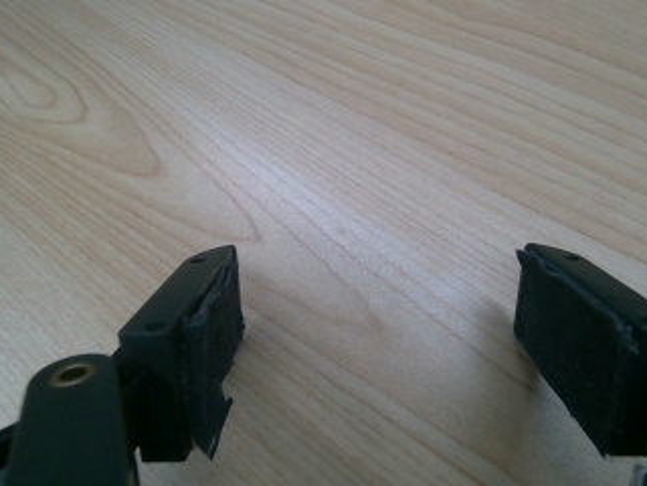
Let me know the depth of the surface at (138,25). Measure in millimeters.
173
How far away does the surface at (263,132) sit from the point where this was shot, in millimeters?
144
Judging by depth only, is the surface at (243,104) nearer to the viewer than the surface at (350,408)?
no
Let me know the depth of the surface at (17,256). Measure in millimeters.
124
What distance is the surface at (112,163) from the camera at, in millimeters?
140
